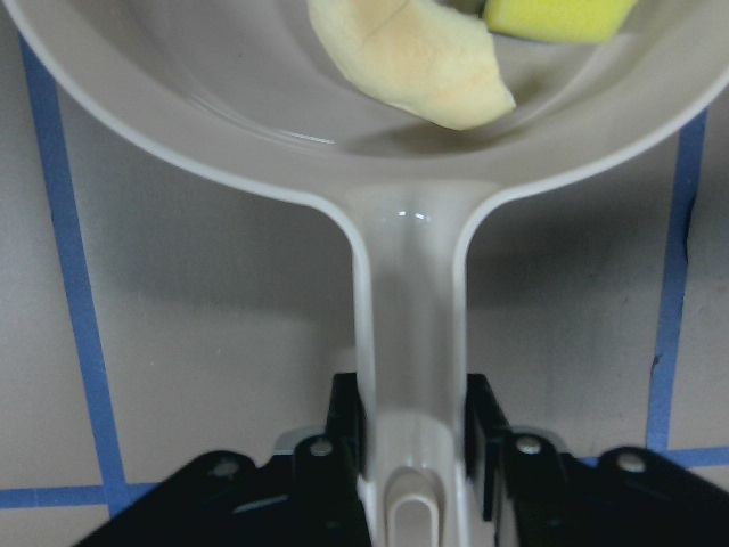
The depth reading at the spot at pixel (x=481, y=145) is 201 millimetres.
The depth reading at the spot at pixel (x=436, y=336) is 153 millimetres.
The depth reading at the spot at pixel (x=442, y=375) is 153 millimetres.
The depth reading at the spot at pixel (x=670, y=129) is 149 millimetres.
